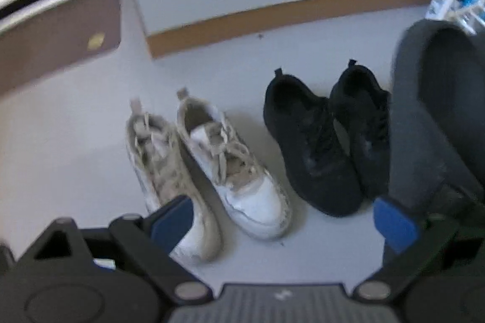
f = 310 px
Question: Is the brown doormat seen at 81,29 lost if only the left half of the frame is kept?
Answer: No

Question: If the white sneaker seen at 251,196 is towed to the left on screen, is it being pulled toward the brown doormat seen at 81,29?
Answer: Yes

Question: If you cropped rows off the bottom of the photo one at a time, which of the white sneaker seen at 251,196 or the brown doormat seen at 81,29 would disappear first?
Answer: The white sneaker

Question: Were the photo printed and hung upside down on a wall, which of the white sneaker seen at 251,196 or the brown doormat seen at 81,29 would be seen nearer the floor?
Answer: The brown doormat

